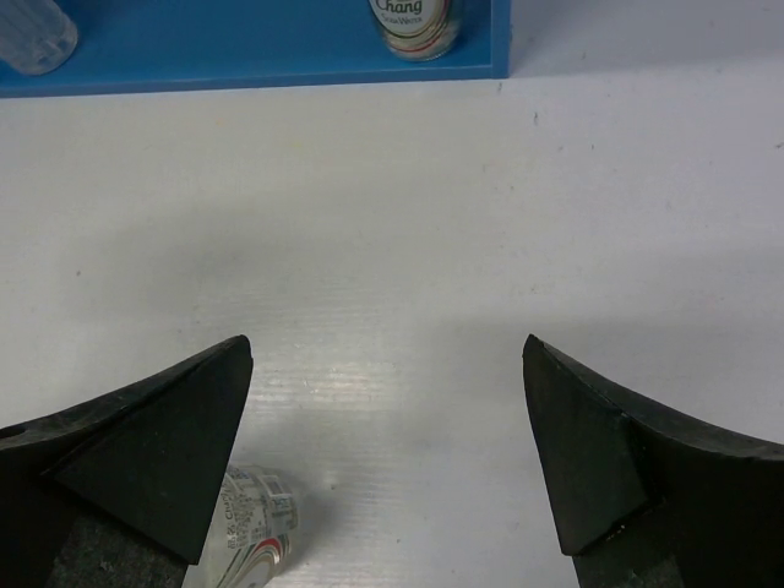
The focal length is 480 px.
In image terms, is the bottle at (251, 539) left of the end effector?
Yes
